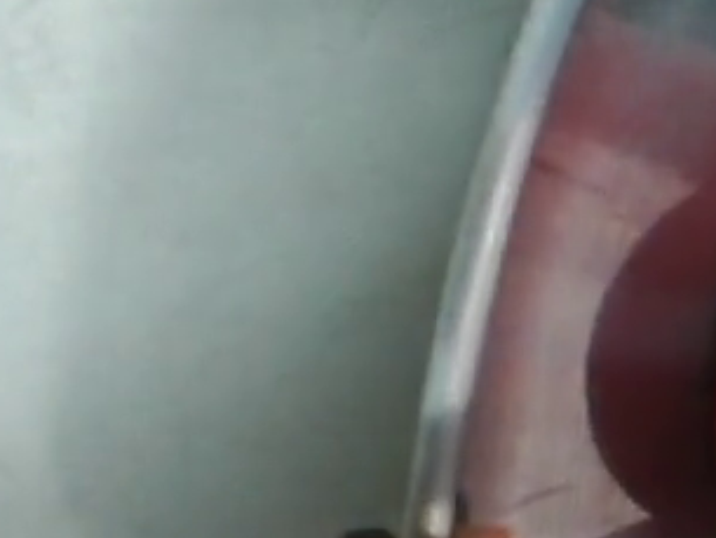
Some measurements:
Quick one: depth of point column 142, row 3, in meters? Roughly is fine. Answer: It's about 0.12 m away.
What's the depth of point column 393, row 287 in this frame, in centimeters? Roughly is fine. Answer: Roughly 14 cm.
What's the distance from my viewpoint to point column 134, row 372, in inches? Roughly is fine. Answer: The camera is 5 in from point column 134, row 372.
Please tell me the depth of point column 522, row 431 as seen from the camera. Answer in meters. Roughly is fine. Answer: 0.12 m, roughly.
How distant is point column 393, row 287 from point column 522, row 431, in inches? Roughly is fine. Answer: Close to 1 in.
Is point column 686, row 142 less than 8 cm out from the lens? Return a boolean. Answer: false
